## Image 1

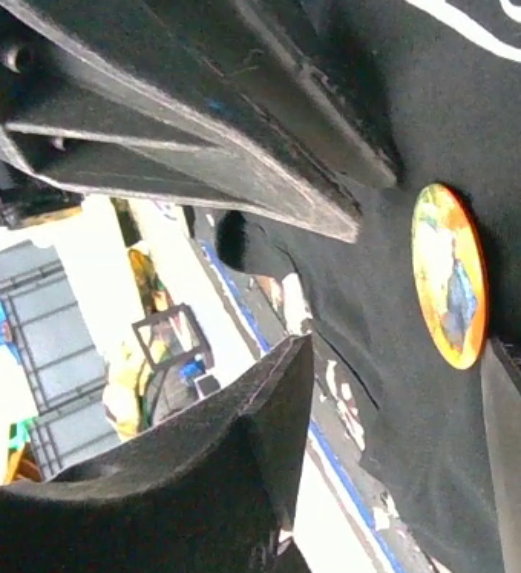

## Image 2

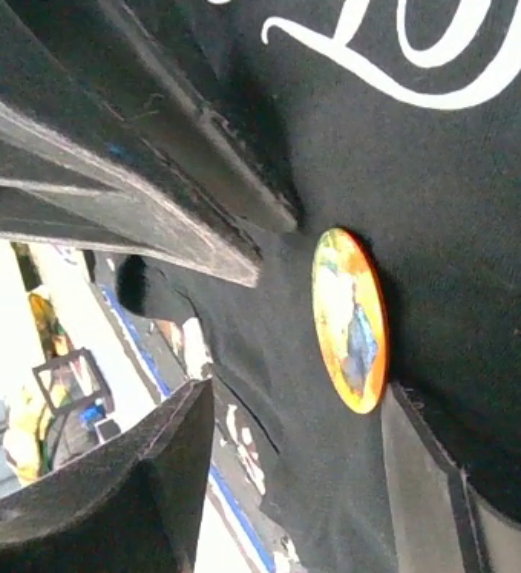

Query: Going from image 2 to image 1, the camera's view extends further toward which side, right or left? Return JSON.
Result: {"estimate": "left"}
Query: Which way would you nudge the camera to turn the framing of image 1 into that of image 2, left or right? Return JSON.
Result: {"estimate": "right"}
